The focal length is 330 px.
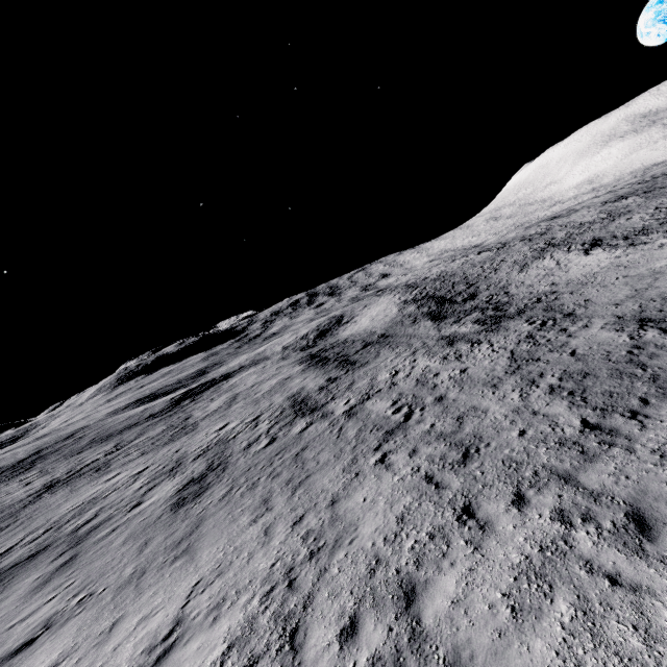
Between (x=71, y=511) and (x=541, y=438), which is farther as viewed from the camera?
(x=71, y=511)

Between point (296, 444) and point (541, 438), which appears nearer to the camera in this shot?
point (541, 438)

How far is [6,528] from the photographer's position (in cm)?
2098

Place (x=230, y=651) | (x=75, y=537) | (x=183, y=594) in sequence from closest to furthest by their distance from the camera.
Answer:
(x=230, y=651), (x=183, y=594), (x=75, y=537)

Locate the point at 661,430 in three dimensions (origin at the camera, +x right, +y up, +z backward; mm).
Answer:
(7241, -2153, -7367)

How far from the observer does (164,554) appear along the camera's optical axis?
1087 centimetres

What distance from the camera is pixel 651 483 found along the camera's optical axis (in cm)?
605

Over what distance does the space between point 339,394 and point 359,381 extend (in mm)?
1813

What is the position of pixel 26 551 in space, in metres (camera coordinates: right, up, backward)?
(-14.94, -10.63, -16.23)

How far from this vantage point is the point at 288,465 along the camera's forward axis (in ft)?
45.7

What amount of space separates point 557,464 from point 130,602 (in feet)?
37.9

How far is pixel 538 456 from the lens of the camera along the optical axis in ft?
26.7

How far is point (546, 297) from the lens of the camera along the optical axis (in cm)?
2630

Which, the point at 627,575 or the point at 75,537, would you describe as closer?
the point at 627,575

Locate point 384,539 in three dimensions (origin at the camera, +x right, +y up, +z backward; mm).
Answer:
(1124, -4576, -7414)

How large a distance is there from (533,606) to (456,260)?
263ft

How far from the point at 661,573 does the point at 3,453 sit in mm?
89369

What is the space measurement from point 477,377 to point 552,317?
8714 millimetres

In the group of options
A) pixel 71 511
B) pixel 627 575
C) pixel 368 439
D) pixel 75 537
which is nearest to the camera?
pixel 627 575

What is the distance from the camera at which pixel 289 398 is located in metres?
25.1

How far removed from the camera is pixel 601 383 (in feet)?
34.4

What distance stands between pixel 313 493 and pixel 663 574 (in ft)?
27.6

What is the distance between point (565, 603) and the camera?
4609 mm
